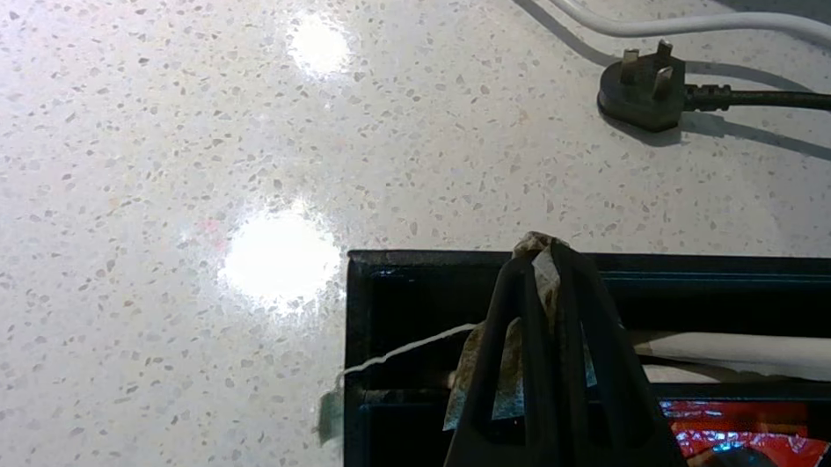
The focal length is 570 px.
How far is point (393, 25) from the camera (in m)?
0.263
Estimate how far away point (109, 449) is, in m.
0.216
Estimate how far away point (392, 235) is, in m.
0.244
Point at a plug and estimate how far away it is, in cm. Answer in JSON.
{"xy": [641, 98], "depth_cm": 25.6}
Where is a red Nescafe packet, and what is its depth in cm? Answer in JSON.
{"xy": [750, 452], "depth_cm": 18.6}
